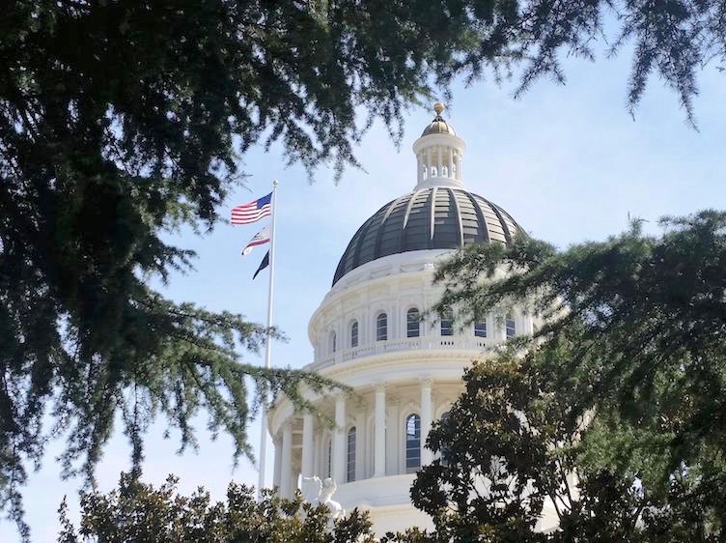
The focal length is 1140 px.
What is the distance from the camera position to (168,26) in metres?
9.98

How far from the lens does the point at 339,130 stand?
11.1 meters

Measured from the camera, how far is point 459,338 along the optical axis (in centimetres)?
5700

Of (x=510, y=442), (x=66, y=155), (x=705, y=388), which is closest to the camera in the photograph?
(x=66, y=155)

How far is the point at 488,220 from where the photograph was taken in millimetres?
62219

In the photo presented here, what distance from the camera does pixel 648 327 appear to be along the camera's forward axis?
41.6ft

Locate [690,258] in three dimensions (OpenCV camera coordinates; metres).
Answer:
(3.43, -0.14, 11.96)

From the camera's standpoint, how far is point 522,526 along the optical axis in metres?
23.7

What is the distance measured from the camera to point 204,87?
34.4ft

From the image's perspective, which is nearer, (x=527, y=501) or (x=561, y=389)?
(x=561, y=389)

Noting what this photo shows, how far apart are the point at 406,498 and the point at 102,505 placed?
28.2 m

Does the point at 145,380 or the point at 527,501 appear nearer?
the point at 145,380

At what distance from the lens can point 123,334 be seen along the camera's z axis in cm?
984

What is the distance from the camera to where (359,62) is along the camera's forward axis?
35.0ft

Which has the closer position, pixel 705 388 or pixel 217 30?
pixel 217 30

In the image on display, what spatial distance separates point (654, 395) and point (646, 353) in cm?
53

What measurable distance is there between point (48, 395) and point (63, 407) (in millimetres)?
205

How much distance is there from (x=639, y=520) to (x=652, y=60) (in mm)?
19328

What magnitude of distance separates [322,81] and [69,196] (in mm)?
2525

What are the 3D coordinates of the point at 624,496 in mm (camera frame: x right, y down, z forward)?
(5500, 4727, 24047)

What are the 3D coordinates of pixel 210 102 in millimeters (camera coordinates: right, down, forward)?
(-1403, -1555, 10539)

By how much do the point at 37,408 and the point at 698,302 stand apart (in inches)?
265

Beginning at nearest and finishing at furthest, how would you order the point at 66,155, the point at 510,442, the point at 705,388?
the point at 66,155 → the point at 705,388 → the point at 510,442
